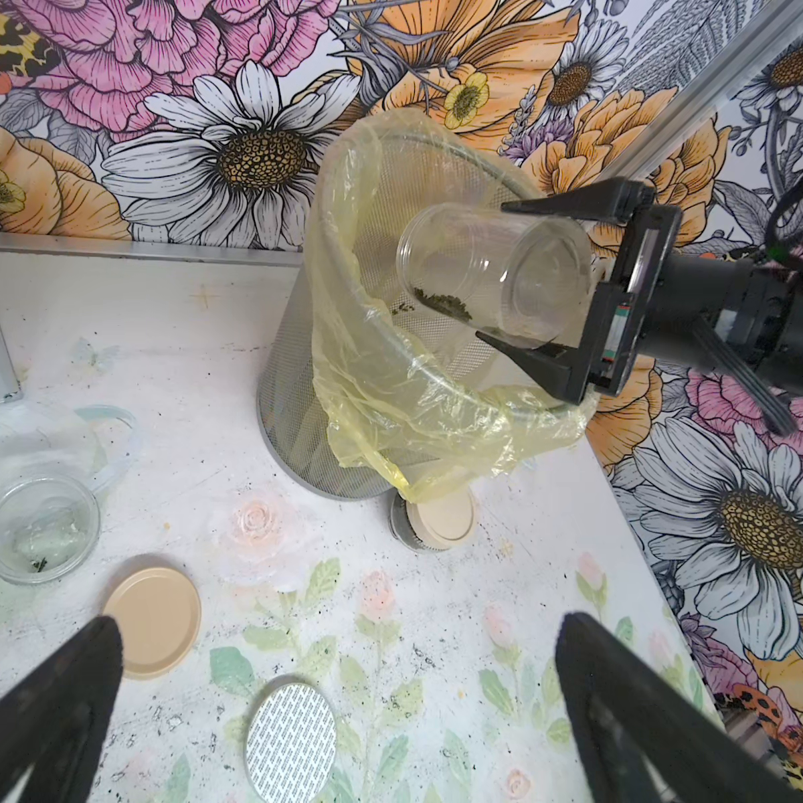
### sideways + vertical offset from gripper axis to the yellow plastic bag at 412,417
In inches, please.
1.6 inches right, then 2.0 inches down

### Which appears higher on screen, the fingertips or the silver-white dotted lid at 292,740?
The fingertips

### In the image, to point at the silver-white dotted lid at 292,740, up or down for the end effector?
Down

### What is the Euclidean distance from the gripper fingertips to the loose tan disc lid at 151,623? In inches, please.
14.2 inches

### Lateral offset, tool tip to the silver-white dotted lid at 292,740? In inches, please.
1.8 inches left

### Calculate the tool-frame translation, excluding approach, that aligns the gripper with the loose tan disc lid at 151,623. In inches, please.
6.5 inches left, then 9.9 inches down

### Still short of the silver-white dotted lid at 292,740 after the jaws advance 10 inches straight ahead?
Nope

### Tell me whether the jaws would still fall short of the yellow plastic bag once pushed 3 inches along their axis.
Yep

